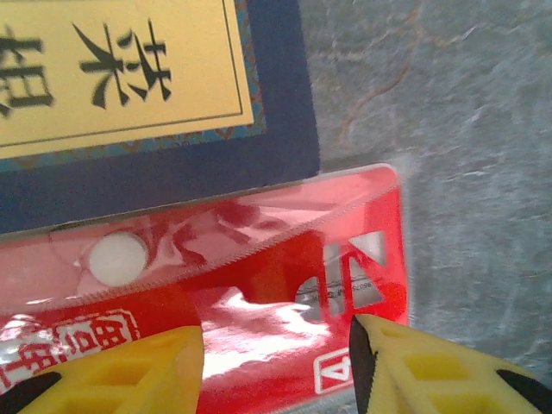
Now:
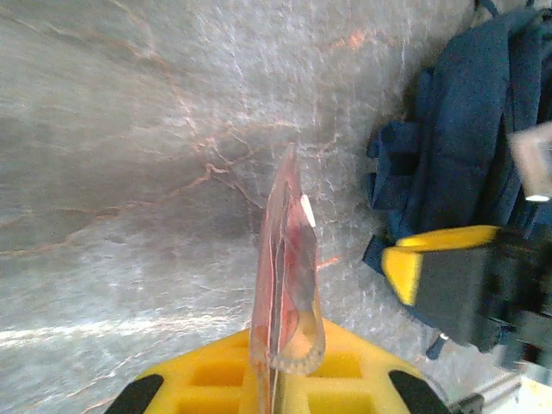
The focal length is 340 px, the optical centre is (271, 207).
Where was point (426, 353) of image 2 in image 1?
out of view
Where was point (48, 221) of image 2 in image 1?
out of view
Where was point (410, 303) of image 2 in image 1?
out of view
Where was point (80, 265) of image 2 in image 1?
out of view
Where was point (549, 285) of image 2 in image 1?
out of view
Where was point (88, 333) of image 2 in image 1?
out of view
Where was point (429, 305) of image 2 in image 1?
out of view
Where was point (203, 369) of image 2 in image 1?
on the gripper
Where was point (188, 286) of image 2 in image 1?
out of view
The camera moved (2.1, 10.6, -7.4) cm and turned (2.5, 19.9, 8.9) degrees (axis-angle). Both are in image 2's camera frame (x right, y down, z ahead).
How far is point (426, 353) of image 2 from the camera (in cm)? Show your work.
Match in image 1: out of view, so can't triangulate
Depth ≈ 39.3 cm
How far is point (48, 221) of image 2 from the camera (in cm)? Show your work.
Match in image 1: out of view, so can't triangulate
Depth ≈ 15.1 cm
